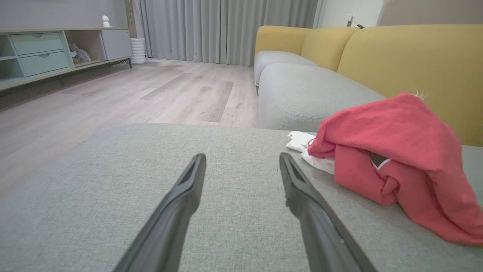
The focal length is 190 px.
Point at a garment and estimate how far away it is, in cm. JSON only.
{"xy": [396, 158], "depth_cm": 18.1}
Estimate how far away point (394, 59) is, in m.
0.874
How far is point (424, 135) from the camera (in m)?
0.183
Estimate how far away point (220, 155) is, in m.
0.293
